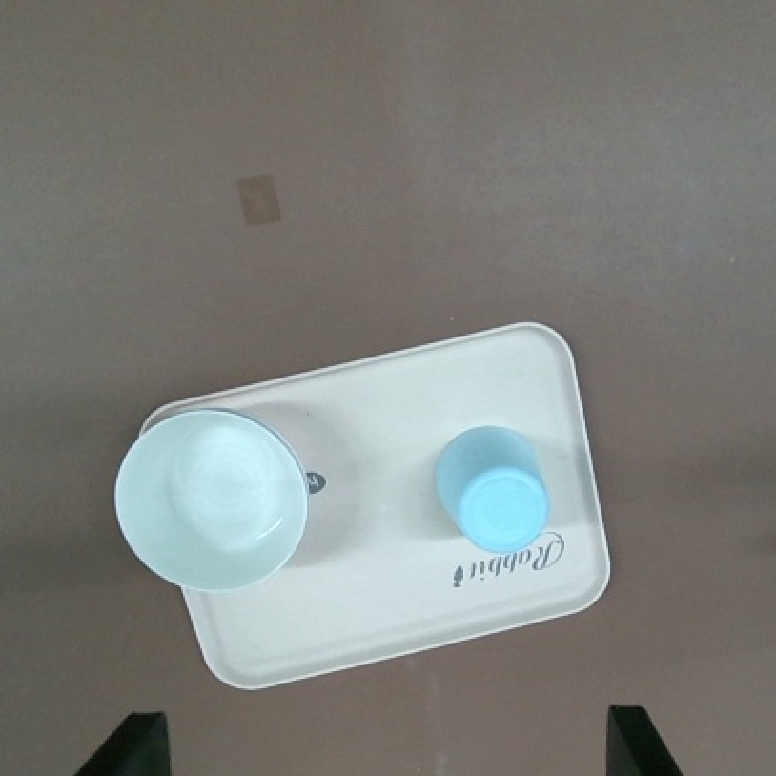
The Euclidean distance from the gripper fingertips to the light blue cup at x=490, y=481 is 285 mm.
